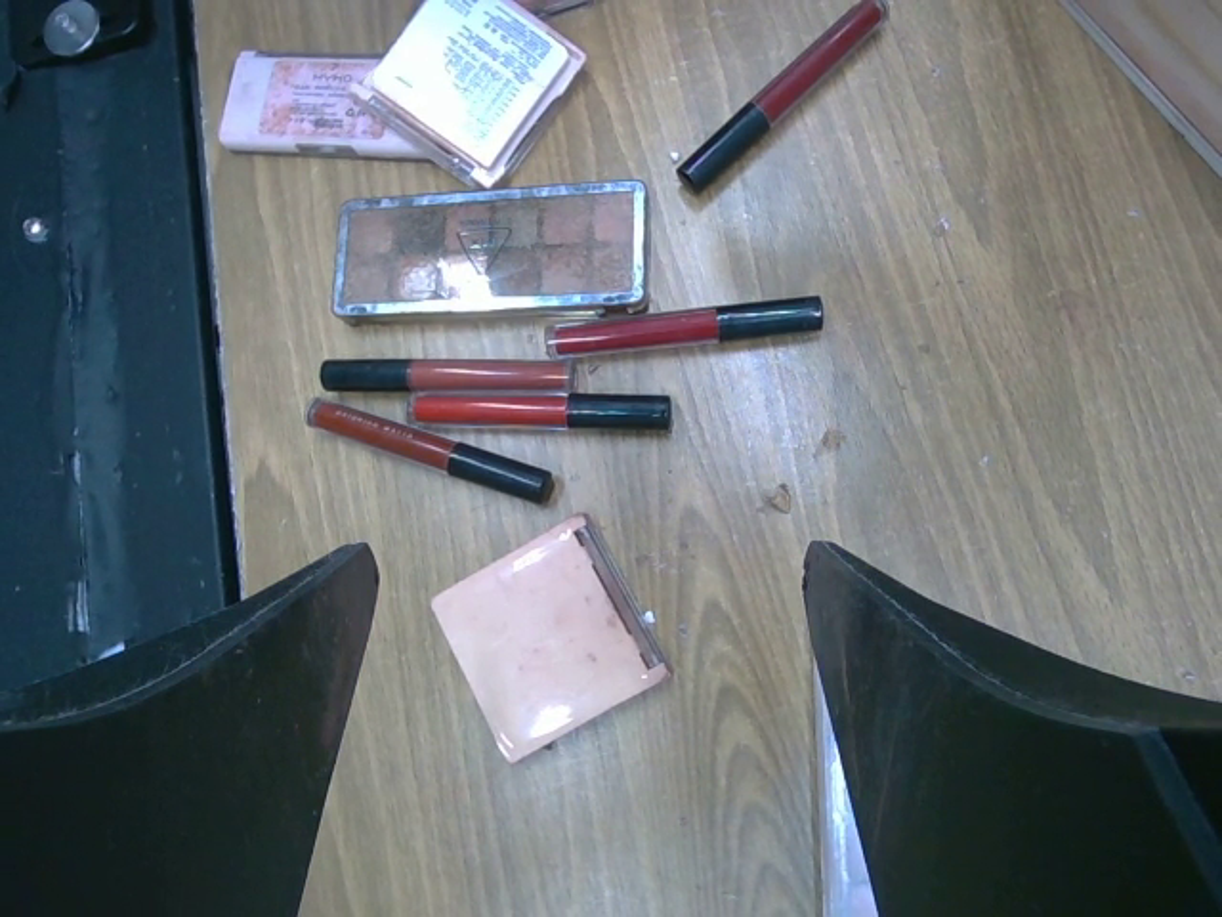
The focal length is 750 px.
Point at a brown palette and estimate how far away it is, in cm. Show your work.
Pixel: (491, 249)
Opposite edges: (334, 257), (647, 244)
Apparent size = √((647 − 334)² + (257 − 244)²) = 313 px
Actual size ≈ 13.1 cm
Distance = focal length × actual size ÷ apparent size = 750 × 13.1 ÷ 313 = 31.4 cm
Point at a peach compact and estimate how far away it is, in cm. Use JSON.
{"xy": [554, 640], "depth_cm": 26.9}
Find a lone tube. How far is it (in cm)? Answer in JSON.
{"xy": [783, 86], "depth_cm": 28.9}
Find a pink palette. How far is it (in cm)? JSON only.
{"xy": [306, 102], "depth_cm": 32.3}
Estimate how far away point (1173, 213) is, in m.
0.269
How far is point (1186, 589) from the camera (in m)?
0.249
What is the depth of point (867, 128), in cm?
29.2
